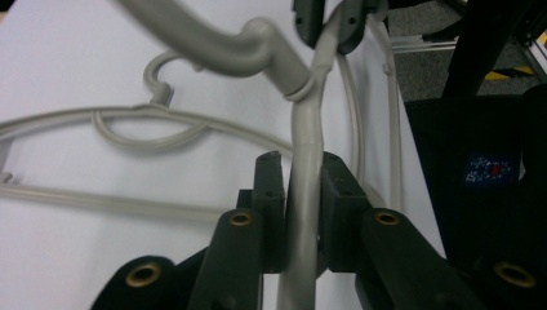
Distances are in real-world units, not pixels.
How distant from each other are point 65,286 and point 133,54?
244mm

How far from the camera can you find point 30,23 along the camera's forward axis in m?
0.368

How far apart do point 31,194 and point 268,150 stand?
0.211 metres

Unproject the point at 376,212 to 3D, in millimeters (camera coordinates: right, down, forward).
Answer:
(27, 15, 75)

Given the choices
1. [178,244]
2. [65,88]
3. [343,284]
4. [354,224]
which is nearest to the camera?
[354,224]

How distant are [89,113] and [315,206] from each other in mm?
280

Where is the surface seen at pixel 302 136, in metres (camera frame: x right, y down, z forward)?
(0.010, -0.007, 0.097)

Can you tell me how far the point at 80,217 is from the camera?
228 millimetres

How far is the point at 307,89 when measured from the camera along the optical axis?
3.89 inches

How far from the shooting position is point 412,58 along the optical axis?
110.7cm

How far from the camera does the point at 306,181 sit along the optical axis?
9.1 cm

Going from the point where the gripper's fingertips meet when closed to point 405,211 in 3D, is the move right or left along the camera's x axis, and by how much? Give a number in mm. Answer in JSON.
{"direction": "right", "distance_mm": 90}

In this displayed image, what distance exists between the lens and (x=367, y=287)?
2.69 inches

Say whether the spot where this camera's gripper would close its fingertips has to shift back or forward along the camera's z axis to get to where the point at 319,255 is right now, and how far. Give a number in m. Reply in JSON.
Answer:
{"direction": "back", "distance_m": 0.028}

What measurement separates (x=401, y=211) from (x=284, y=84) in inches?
6.36

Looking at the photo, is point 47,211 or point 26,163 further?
point 26,163

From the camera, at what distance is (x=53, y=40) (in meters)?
0.347

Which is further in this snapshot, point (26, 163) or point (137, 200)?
point (26, 163)

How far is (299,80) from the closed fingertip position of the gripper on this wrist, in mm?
37

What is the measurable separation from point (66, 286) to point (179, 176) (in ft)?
0.365

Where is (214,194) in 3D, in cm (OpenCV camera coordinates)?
(-4.8, 3.2, 23.0)

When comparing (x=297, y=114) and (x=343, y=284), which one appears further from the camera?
(x=343, y=284)

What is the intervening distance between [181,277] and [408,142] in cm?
22.7

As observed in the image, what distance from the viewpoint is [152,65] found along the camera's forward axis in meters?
0.306

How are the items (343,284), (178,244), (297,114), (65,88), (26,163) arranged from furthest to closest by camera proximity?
(65,88)
(26,163)
(178,244)
(343,284)
(297,114)

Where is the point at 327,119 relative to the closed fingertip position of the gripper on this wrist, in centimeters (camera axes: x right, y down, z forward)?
(3.9, -4.0, 14.4)

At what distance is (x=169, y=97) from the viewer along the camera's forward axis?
285 millimetres
